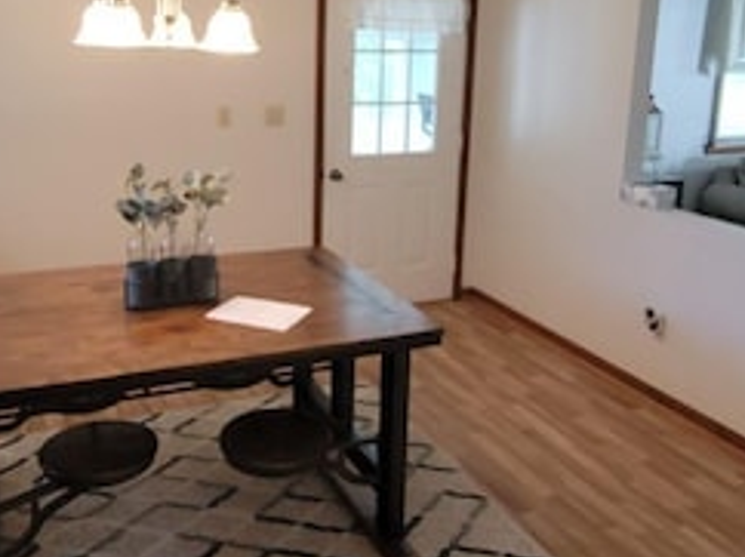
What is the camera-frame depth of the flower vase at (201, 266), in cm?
260.7
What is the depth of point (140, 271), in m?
2.537
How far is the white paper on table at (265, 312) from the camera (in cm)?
251.4
